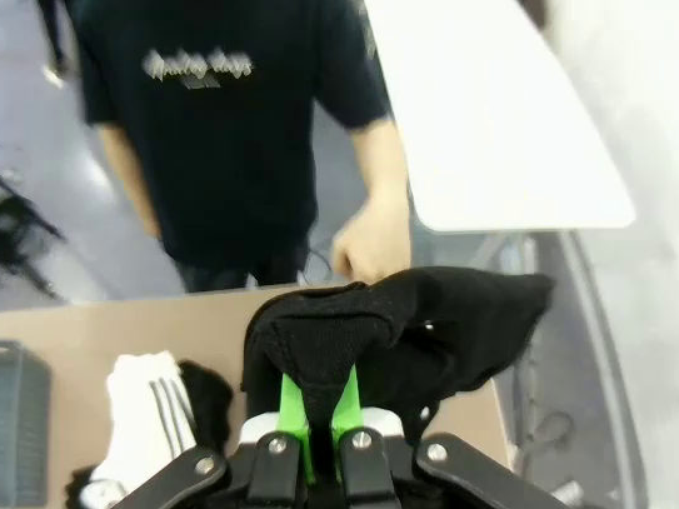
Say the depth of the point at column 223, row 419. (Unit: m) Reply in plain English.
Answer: The camera sees the point at column 223, row 419 at a depth of 0.690m.
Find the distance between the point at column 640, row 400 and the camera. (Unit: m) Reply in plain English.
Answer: The point at column 640, row 400 has a depth from the camera of 1.511m.
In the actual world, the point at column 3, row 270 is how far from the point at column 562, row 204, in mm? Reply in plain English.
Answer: Taking depth into account, the point at column 3, row 270 and the point at column 562, row 204 are 2268mm apart.
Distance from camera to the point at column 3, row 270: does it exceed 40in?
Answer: yep
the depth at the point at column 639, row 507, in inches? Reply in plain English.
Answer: In camera coordinates, the point at column 639, row 507 has a depth of 54.0in.
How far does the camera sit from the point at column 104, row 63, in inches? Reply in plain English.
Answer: The point at column 104, row 63 lies at roughly 23.0in from the camera.
